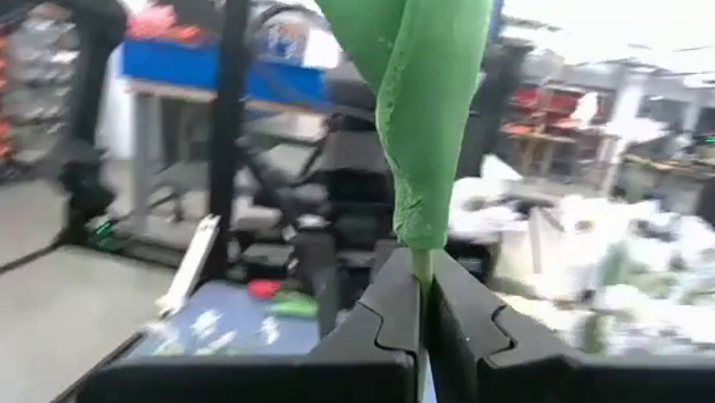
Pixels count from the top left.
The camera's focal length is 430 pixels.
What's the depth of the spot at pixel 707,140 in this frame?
3.42 m
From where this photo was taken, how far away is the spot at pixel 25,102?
3.10 m
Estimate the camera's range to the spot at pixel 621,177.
3.73 m
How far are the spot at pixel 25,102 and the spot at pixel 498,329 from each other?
3.90 m
